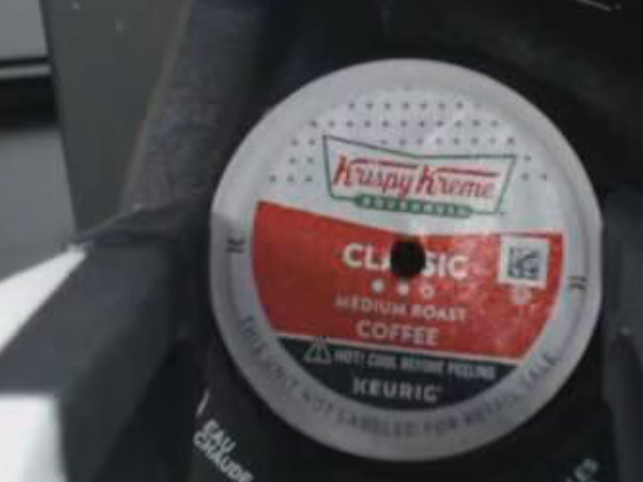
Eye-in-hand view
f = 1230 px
<question>I'd like to know the distance between the spot at pixel x=99, y=60 and the spot at pixel x=56, y=295. Answer in centimeters.</question>
<answer>19cm.</answer>
<question>Say the depth of the spot at pixel x=166, y=26. Answer in centimeters.</question>
<answer>25cm.</answer>
<question>Tell me how far into the scene the spot at pixel x=397, y=367 sits, measured from the camera. Answer in centimeters.</question>
<answer>12cm.</answer>
<question>depth of the spot at pixel x=99, y=60 relative to the spot at pixel x=418, y=338, how much more
Answer in centimeters.</question>
<answer>15cm.</answer>
<question>Give me the depth of the spot at pixel x=56, y=295. Answer in centimeters.</question>
<answer>9cm.</answer>
<question>Identify the one closer to the camera: the spot at pixel x=295, y=326 or the spot at pixel x=62, y=226.</question>
<answer>The spot at pixel x=295, y=326.</answer>
<question>how far is the spot at pixel x=418, y=338 from the spot at pixel x=62, y=226 in real life
Answer in centimeters.</question>
<answer>43cm.</answer>
